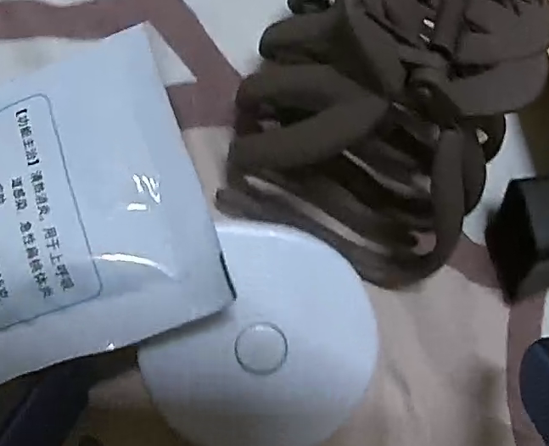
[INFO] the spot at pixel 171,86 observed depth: 12 centimetres
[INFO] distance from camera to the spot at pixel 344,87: 9 centimetres
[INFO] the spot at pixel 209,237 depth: 10 centimetres
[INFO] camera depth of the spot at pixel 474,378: 12 centimetres
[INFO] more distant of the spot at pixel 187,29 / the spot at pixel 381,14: the spot at pixel 187,29
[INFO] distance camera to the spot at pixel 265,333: 10 centimetres
